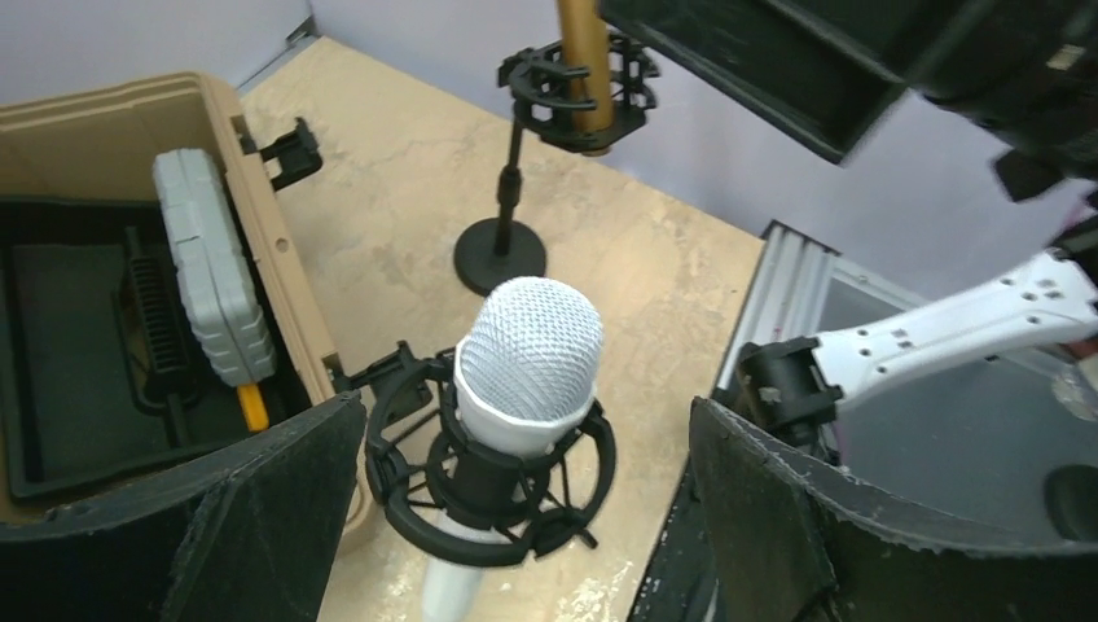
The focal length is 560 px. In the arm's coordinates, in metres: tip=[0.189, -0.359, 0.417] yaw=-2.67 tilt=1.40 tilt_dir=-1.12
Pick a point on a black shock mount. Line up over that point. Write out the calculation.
Black shock mount: pixel (492, 499)
Going straight down, the gripper lands at: (517, 456)
Offset right in the picture: about -0.007 m
Offset up in the picture: about -0.010 m
Picture right, in the arm's axes = (cos(yaw), sin(yaw)) = (cos(-2.67), sin(-2.67)) = (-0.891, -0.454)
Picture up, in the arm's axes = (-sin(yaw), cos(yaw)) = (0.454, -0.891)
Move = offset right * picture right + offset up * picture up = -0.007 * (-0.891, -0.454) + (-0.010) * (0.454, -0.891) = (0.002, 0.012) m
Goal = tip + move = (0.189, -0.359) + (0.002, 0.012) = (0.191, -0.347) m
Distance to move = sqrt(0.002^2 + 0.012^2) = 0.012 m
Lined up already (within 0.02 m)? 0.012 < 0.02, so yes
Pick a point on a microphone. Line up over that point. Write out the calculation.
Microphone: pixel (528, 357)
Going straight down, the gripper lands at: (517, 456)
Offset right in the picture: about 0.001 m
Offset up in the picture: about 0.020 m
Picture right, in the arm's axes = (cos(yaw), sin(yaw)) = (cos(-2.67), sin(-2.67)) = (-0.891, -0.454)
Picture up, in the arm's axes = (-sin(yaw), cos(yaw)) = (0.454, -0.891)
Move = offset right * picture right + offset up * picture up = 0.001 * (-0.891, -0.454) + 0.020 * (0.454, -0.891) = (0.008, -0.018) m
Goal = tip + move = (0.189, -0.359) + (0.008, -0.018) = (0.197, -0.377) m
Distance to move = sqrt(0.008^2 + (-0.018)^2) = 0.01970 m
Lined up already (within 0.02 m)? 0.01970 < 0.02, so yes
